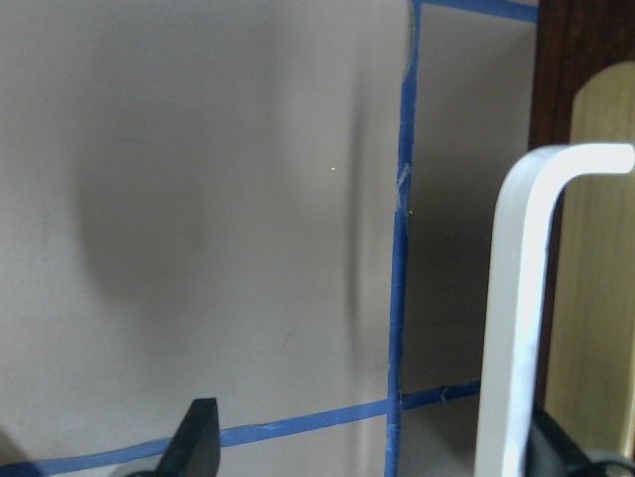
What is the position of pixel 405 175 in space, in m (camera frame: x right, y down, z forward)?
(0.050, -0.038, 0.268)

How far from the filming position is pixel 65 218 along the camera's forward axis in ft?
0.681

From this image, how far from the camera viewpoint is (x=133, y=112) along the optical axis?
0.692ft

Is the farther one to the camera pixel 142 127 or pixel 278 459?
pixel 278 459

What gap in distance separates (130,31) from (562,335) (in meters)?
0.222

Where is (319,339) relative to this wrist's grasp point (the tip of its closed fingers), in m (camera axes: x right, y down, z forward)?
(-0.013, -0.001, 0.104)

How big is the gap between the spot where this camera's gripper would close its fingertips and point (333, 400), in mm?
120

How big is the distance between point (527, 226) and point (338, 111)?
0.486ft

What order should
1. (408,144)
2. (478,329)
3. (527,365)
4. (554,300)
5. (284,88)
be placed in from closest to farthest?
(527,365) → (554,300) → (284,88) → (408,144) → (478,329)

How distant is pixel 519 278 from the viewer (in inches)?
4.82

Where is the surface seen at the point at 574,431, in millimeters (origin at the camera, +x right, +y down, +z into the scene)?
(94, 71, 170)

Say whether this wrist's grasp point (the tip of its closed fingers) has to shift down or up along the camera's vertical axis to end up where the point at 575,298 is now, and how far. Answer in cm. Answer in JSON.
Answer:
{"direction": "up", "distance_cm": 3.6}

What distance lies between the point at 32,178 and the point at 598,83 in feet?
0.776

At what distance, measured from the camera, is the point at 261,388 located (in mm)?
255

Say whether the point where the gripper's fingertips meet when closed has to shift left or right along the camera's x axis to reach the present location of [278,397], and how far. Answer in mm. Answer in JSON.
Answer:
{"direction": "left", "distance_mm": 36}

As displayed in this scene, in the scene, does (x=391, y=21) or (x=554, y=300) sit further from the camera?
(x=391, y=21)

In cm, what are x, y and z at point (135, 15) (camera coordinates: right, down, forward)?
(-8.2, -10.0, 20.5)

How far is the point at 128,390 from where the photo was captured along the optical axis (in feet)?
0.752

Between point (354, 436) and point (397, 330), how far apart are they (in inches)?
2.78

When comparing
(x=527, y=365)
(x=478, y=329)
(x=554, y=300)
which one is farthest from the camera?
(x=478, y=329)

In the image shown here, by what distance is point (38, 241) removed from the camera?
0.673 ft

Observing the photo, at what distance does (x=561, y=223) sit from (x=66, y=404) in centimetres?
23.4

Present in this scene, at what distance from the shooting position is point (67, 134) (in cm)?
20.3

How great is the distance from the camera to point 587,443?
16.5 cm

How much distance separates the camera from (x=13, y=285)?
0.204 meters

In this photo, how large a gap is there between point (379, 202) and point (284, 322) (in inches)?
3.42

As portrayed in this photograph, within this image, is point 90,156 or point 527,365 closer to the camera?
point 527,365
